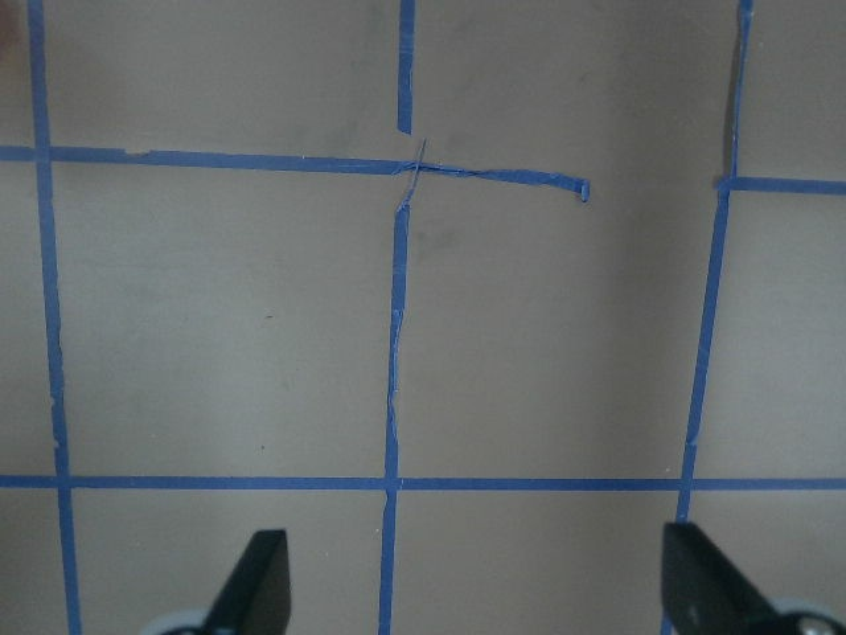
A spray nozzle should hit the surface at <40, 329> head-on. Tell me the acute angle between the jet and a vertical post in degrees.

0

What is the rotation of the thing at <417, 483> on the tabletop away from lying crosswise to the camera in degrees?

2

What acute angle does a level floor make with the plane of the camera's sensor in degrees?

12

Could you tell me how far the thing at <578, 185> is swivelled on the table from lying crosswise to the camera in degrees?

4

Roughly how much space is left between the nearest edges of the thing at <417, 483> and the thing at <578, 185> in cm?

21.8

